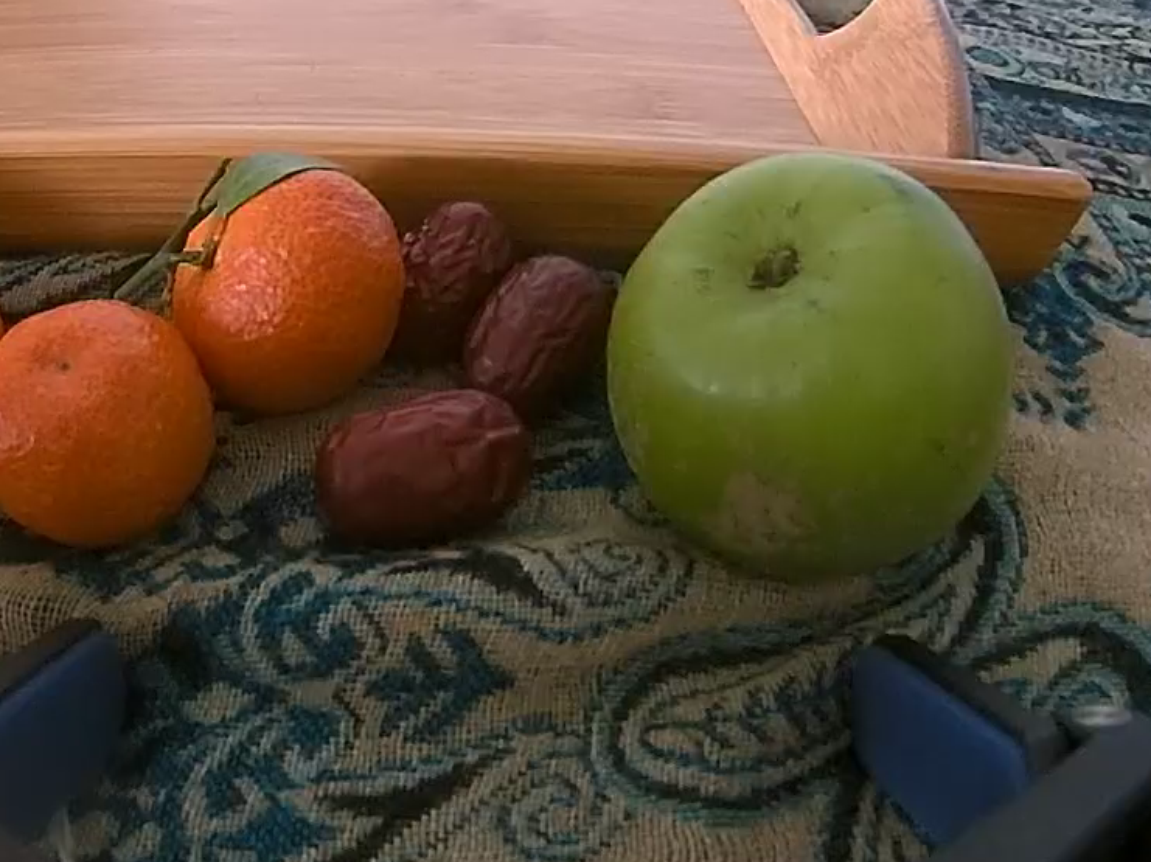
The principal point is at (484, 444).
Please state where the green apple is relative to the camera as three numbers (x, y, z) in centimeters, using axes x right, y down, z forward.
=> (4.0, -0.3, 14.1)
